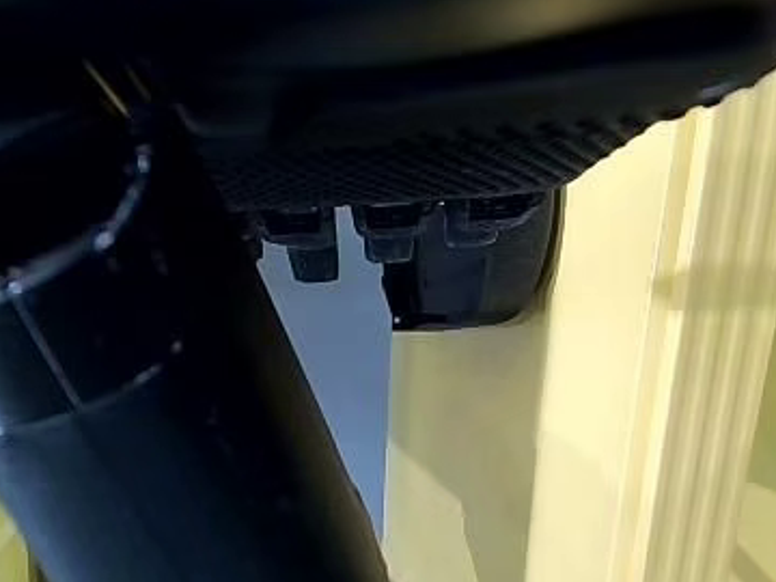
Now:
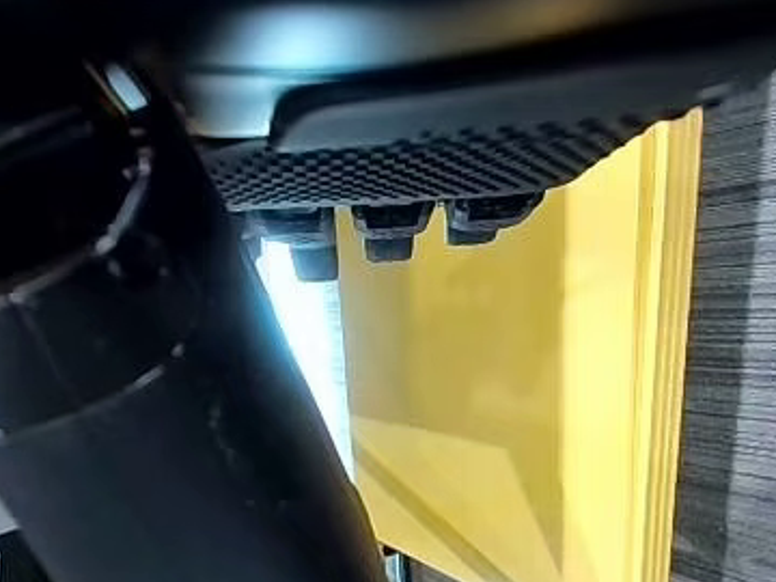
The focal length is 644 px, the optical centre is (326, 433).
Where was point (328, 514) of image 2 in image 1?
on the gripper
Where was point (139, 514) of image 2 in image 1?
on the gripper
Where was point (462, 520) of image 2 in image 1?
out of view
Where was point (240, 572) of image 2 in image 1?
on the gripper
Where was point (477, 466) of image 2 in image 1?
out of view
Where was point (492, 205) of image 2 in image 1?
on the gripper
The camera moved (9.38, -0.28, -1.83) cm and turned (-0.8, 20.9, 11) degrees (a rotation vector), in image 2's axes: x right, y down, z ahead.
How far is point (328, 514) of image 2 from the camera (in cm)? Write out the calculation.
In image 1: it moves with the camera, so can't triangulate
Depth by eye ≈ 6.9 cm
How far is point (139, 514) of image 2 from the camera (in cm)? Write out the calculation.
In image 1: it moves with the camera, so can't triangulate
Depth by eye ≈ 5.9 cm
